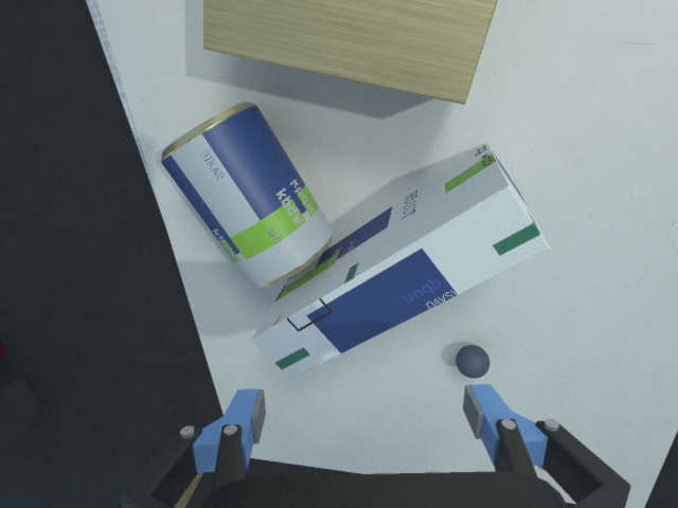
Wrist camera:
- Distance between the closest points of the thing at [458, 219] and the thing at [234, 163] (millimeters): 12
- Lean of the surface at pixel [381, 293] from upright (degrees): 90
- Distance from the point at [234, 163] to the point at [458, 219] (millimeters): 135
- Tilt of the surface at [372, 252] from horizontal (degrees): 90
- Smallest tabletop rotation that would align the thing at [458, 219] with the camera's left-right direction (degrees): 40
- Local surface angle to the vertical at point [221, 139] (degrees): 53
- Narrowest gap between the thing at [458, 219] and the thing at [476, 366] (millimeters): 95
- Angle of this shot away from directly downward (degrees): 30
